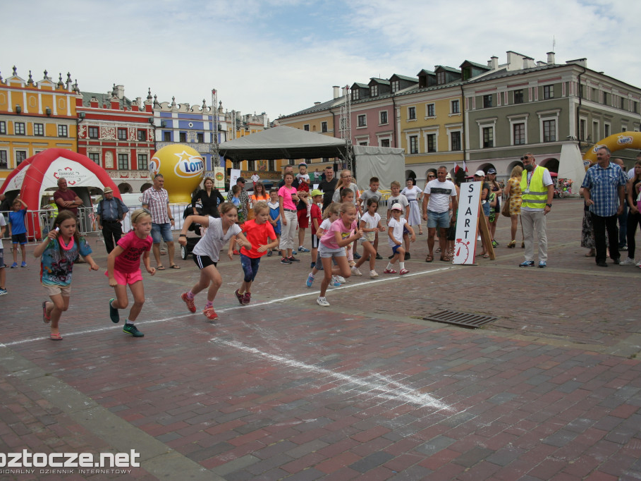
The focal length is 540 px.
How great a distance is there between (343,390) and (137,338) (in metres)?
2.87

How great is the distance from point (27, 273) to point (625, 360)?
39.0 ft

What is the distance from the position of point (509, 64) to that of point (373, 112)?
1565 cm

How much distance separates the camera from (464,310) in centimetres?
671

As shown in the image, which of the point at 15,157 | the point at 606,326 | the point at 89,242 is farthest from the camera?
the point at 15,157

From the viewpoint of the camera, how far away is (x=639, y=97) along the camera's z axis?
60471mm

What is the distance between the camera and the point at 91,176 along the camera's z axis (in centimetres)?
2288

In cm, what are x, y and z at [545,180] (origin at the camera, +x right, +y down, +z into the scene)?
(412, -109, 984)

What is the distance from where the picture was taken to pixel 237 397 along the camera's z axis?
4115 millimetres

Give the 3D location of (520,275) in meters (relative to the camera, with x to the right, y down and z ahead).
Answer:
(3.36, 0.59, 9.05)

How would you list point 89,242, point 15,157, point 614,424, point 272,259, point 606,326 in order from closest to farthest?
point 614,424, point 606,326, point 272,259, point 89,242, point 15,157

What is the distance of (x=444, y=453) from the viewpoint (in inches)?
124

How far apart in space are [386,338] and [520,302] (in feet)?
7.89

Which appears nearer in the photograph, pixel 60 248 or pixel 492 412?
pixel 492 412

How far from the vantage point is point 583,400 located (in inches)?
150

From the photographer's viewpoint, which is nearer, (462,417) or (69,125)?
(462,417)

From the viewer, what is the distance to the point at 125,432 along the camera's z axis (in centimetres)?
355

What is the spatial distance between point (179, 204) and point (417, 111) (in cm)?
4276

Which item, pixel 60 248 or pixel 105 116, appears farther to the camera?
pixel 105 116

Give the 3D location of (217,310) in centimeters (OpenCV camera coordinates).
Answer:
(-140, 95, 741)

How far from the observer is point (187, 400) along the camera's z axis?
13.4 ft

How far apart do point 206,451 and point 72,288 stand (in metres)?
7.31

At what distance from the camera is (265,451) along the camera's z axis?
128 inches
